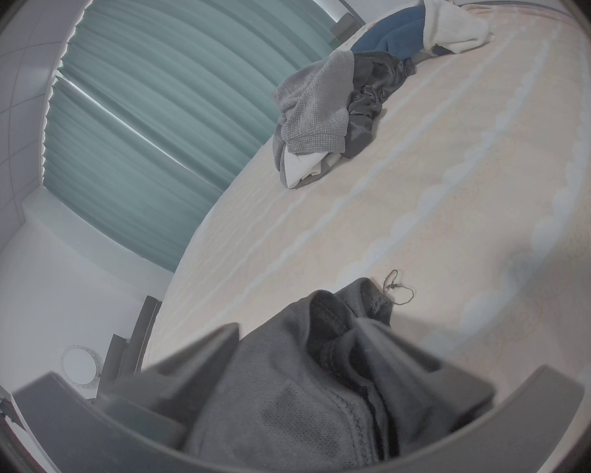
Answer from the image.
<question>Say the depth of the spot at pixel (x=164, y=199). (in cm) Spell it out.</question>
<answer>One hundred fifty-six centimetres</answer>
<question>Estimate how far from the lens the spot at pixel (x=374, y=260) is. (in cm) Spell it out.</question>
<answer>Thirteen centimetres</answer>
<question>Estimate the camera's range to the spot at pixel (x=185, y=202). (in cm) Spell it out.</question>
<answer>One hundred sixty-three centimetres</answer>
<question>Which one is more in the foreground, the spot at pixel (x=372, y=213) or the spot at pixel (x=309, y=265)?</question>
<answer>The spot at pixel (x=372, y=213)</answer>
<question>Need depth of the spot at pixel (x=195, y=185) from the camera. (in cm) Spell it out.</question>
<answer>One hundred fifty-three centimetres</answer>
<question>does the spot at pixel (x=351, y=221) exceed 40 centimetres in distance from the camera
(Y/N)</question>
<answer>N</answer>
